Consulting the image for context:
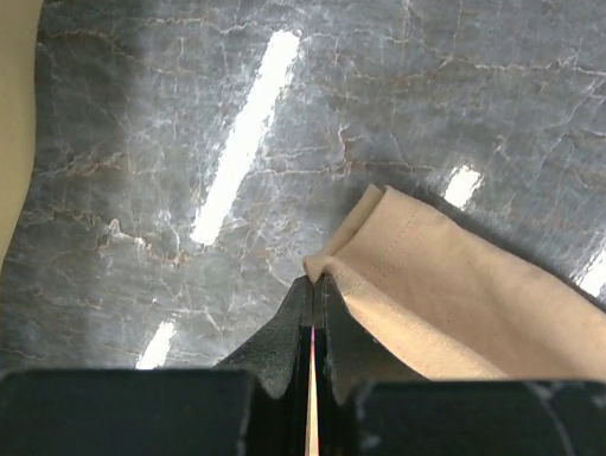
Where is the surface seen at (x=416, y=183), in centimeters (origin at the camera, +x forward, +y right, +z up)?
(19.3, 4.8, 1.9)

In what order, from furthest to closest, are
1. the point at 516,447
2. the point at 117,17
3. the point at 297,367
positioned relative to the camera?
the point at 117,17 → the point at 297,367 → the point at 516,447

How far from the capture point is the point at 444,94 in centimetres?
17.8

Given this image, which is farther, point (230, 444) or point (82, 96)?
point (82, 96)

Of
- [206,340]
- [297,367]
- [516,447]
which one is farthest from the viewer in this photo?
[206,340]

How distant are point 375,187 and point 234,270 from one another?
0.076 metres

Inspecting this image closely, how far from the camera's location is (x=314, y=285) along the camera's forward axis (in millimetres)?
134

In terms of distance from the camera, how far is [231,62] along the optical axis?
0.597ft

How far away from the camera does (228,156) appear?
197 millimetres

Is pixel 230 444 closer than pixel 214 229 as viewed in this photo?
Yes

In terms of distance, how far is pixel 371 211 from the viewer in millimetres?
198

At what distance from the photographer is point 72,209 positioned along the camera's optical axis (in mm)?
214

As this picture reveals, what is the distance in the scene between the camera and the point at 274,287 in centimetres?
22.0

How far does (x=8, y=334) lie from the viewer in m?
0.247

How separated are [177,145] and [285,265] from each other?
0.071 metres

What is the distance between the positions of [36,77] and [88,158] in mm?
37

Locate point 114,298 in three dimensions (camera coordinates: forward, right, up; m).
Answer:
(0.232, -0.093, -0.035)

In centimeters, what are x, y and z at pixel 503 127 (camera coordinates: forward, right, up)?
(18.1, 7.9, 4.0)

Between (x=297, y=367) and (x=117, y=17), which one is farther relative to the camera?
(x=117, y=17)

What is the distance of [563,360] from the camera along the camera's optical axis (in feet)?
0.679

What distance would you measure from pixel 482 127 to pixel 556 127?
2.9 cm

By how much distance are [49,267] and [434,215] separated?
0.183 meters

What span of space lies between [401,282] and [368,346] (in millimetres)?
119
